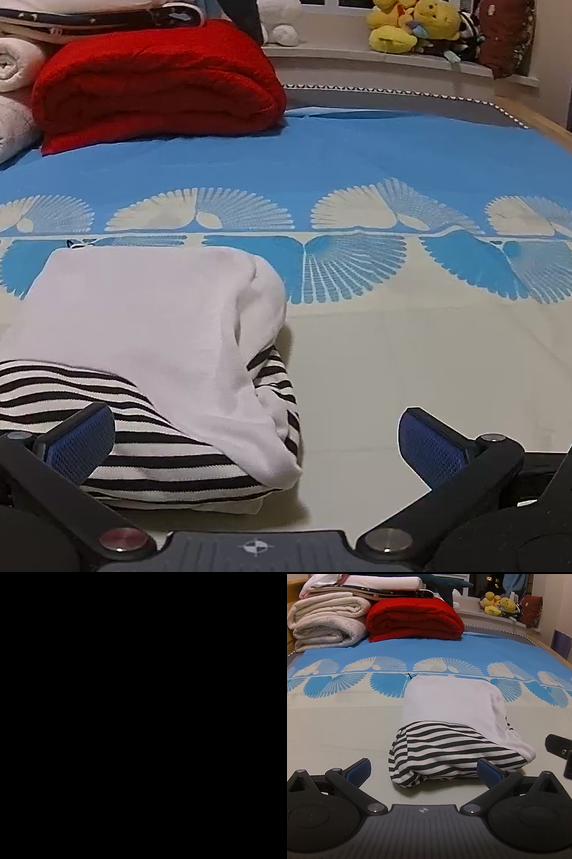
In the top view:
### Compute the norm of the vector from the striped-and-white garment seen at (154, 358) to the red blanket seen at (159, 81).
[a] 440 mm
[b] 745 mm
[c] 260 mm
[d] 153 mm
[b]

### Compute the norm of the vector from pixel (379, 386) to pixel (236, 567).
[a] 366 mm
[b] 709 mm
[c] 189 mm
[a]

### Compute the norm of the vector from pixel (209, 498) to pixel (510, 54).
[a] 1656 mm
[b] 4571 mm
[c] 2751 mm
[a]

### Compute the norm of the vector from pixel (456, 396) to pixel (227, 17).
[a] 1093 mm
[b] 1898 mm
[a]

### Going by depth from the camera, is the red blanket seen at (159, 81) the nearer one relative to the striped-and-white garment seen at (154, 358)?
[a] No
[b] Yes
[a]

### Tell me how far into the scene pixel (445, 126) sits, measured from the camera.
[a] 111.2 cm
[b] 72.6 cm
[a]

